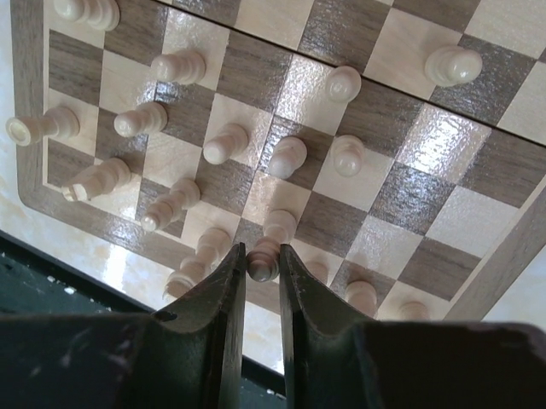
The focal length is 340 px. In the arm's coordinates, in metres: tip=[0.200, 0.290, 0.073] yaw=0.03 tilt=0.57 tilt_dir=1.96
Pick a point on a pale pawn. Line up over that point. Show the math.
Pale pawn: pixel (60, 123)
Where the gripper would land: (264, 252)
Gap right in the image: about -0.117 m
Gap up in the image: about 0.051 m
Image right, in the arm's axes = (cos(yaw), sin(yaw)) = (cos(0.03), sin(0.03)) = (1.000, 0.030)
Image up, in the arm's axes = (-sin(yaw), cos(yaw)) = (-0.030, 1.000)
Move = gap right * image right + gap up * image up = -0.117 * (1.000, 0.030) + 0.051 * (-0.030, 1.000) = (-0.119, 0.047) m
Goal = tip + move = (0.200, 0.290) + (-0.119, 0.047) = (0.081, 0.337) m
Length of the move = sqrt((-0.119)^2 + 0.047^2) = 0.128 m
Lined up before the move (within 0.02 m)? 0.128 >= 0.02, so no
